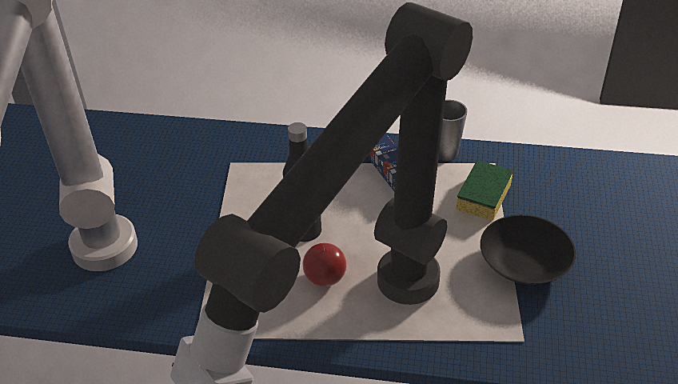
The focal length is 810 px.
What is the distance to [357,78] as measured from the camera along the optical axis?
9.317 feet

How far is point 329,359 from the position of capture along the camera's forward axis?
4.114 feet

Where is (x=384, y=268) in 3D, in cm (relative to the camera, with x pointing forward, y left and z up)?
(133.8, -7.4, -12.5)

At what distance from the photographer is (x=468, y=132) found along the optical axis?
2.603 meters

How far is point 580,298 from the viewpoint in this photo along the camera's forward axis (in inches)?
52.39

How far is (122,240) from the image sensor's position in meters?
1.405

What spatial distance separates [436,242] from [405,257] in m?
0.054

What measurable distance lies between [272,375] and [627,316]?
92.5 cm

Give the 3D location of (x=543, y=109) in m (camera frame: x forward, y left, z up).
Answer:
(2.682, -0.673, 0.273)

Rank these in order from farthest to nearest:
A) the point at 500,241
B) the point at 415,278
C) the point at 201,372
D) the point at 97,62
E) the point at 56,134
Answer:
the point at 97,62
the point at 500,241
the point at 415,278
the point at 56,134
the point at 201,372

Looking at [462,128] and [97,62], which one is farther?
[97,62]

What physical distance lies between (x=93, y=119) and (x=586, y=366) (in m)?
1.098

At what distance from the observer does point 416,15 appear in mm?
1039

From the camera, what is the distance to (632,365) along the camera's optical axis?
123.3 cm

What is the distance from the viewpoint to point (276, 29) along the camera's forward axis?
3089 mm

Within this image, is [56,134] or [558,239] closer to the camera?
[56,134]

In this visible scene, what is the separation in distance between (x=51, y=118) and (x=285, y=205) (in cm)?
48.9
